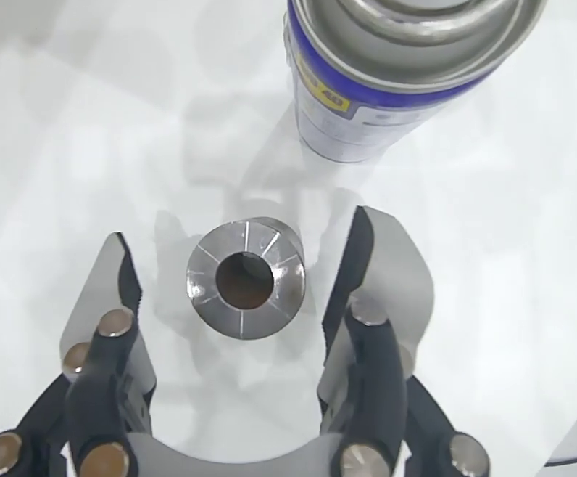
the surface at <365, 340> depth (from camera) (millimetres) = 81
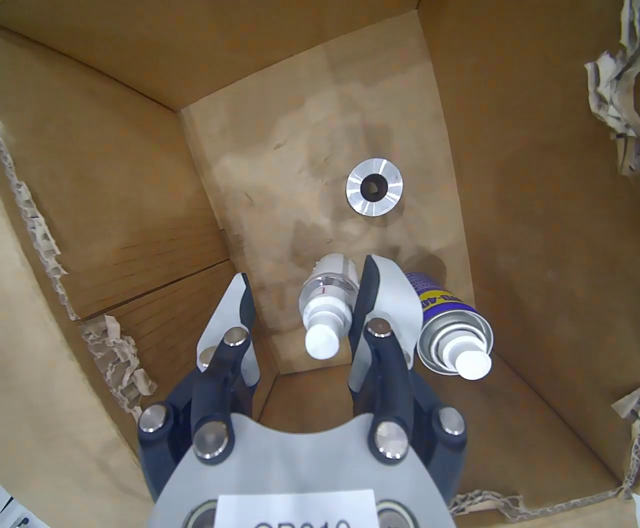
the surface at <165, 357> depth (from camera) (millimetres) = 141
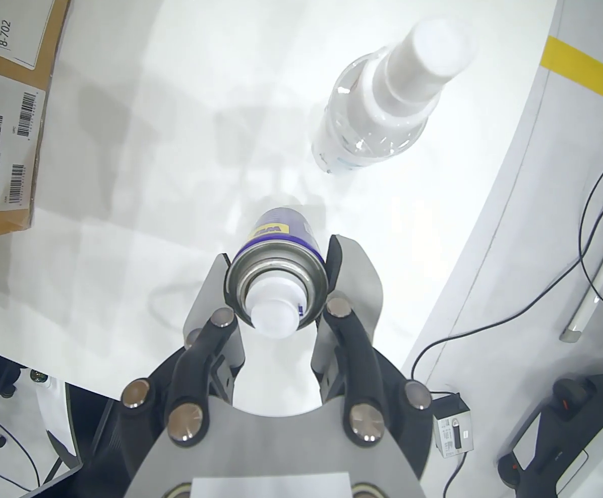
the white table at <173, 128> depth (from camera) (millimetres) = 178
